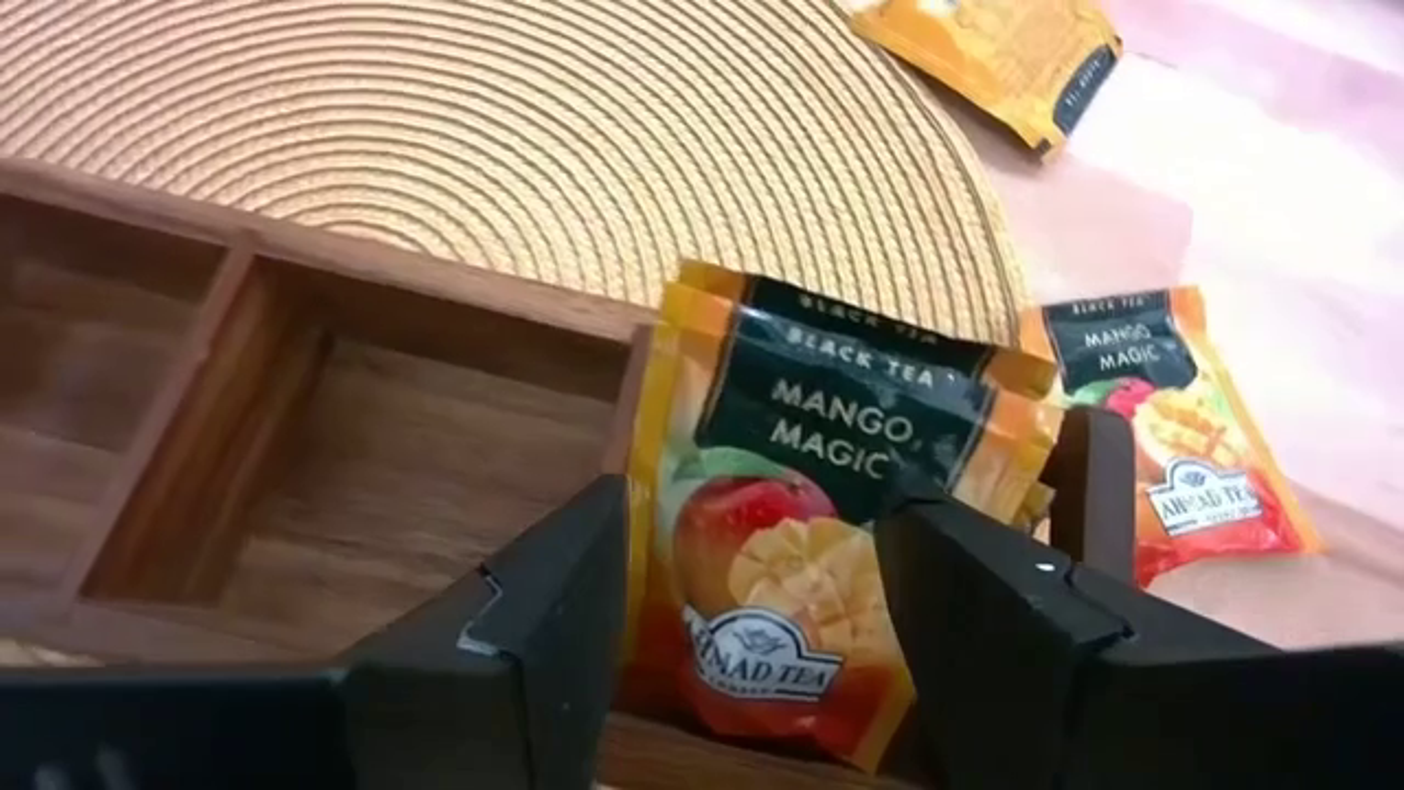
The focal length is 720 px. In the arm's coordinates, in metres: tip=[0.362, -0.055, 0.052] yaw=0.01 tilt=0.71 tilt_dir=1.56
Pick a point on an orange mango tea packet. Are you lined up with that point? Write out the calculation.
Orange mango tea packet: at (823, 516)
Spot straight below the gripper: (762, 526)
Error right in the image ≈ 0.010 m
Error up in the image ≈ 0.001 m
Image right, in the arm's axes = (cos(yaw), sin(yaw)) = (cos(0.01), sin(0.01)) = (1.000, 0.010)
Image up, in the arm's axes = (-sin(yaw), cos(yaw)) = (-0.010, 1.000)
Move = error right * image right + error up * image up = 0.010 * (1.000, 0.010) + 0.001 * (-0.010, 1.000) = (0.010, 0.001) m
Goal = tip + move = (0.362, -0.055) + (0.010, 0.001) = (0.372, -0.054) m
Length of the move = sqrt(0.010^2 + 0.001^2) = 0.010 m
Lined up (within 0.02 m)? 0.010 < 0.02, so yes
